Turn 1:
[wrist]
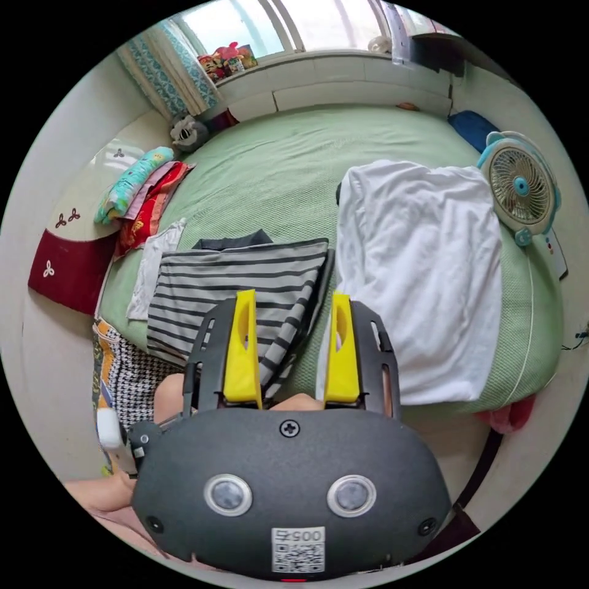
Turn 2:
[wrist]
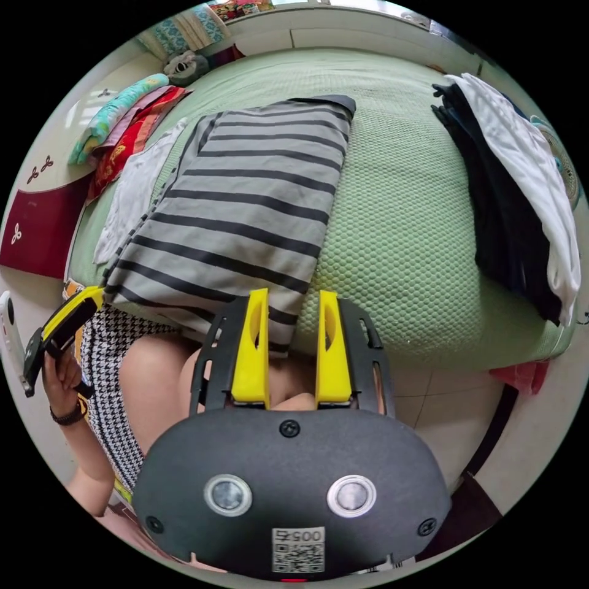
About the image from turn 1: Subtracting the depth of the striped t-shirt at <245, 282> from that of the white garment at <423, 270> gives -20 centimeters.
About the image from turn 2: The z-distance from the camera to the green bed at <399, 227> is 15 centimeters.
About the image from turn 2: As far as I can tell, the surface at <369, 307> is 16 centimeters from the camera.
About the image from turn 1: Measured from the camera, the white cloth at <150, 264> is 51 centimeters away.
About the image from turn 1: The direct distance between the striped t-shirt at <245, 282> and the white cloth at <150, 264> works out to 48 centimeters.
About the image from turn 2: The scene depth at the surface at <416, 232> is 15 centimeters.
